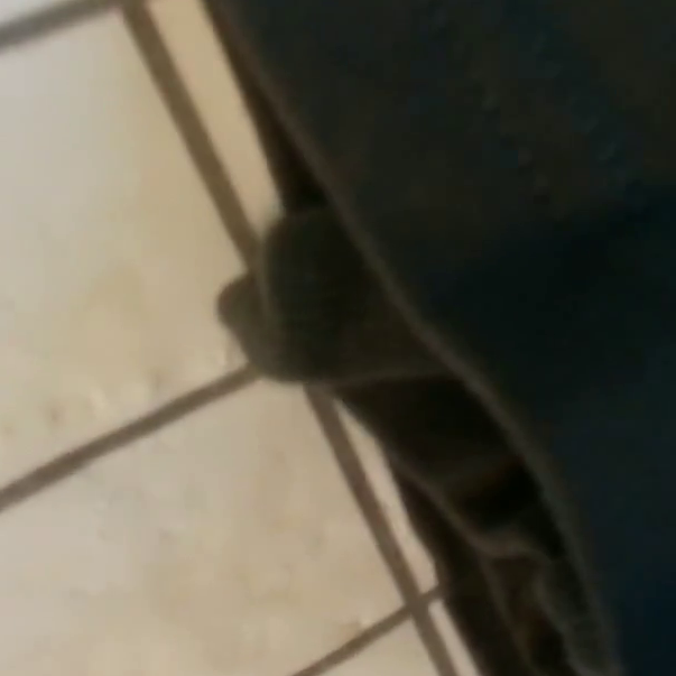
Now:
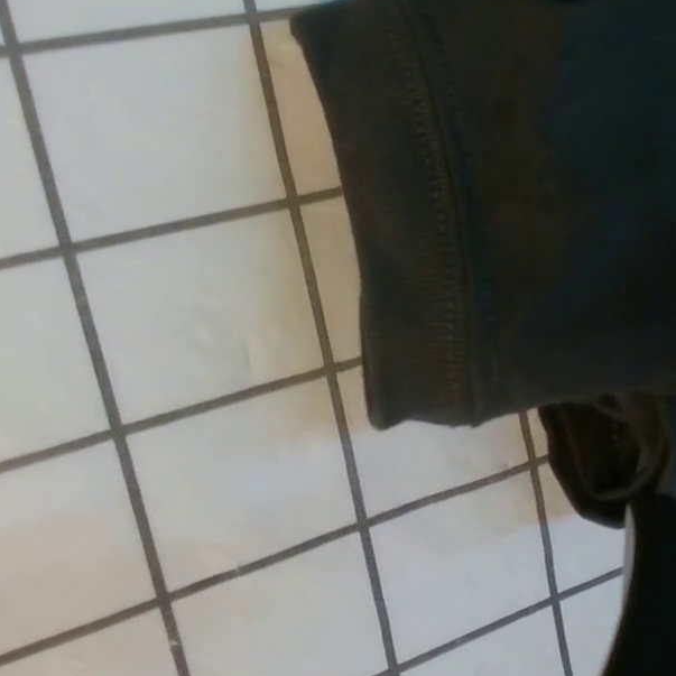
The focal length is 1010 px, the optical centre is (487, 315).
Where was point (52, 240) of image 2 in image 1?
out of view
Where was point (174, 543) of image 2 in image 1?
out of view
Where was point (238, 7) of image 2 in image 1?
out of view
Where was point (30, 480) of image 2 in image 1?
out of view
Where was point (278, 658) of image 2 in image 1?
out of view
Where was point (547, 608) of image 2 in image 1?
out of view
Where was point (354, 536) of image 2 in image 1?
out of view
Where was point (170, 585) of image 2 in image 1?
out of view
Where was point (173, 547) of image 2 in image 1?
out of view
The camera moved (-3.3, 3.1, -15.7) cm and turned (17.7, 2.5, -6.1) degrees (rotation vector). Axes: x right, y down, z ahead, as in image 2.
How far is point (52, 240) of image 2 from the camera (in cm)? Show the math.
Match in image 1: out of view, so can't triangulate
Depth ~ 20.4 cm
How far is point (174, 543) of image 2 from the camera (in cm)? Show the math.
Match in image 1: out of view, so can't triangulate
Depth ~ 22.3 cm
